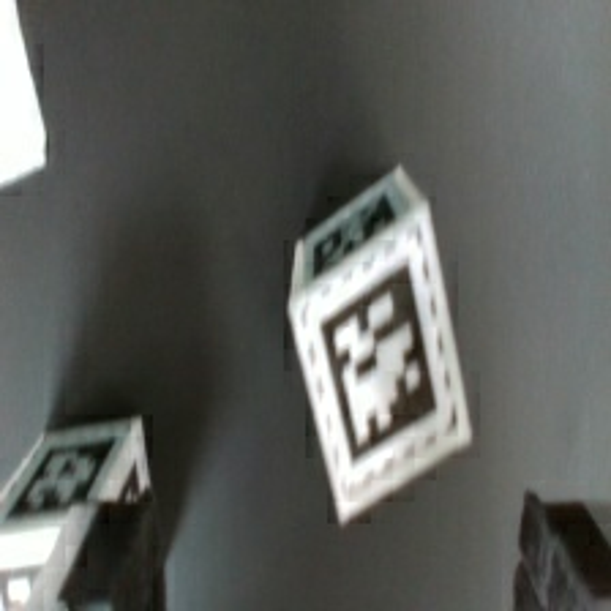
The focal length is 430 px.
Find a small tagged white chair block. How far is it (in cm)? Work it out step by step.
Location: (366, 304)
Opposite edges: (301, 359), (451, 329)
Span in the image = √((451 - 301)² + (359 - 329)²) = 153 px
Physical span ≈ 3.2 cm
Depth = focal length × physical span / span in the image = 430 × 3.2 / 153 = 9.0 cm
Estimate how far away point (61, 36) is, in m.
0.11
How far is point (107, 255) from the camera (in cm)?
12.0
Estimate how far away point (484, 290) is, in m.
0.12
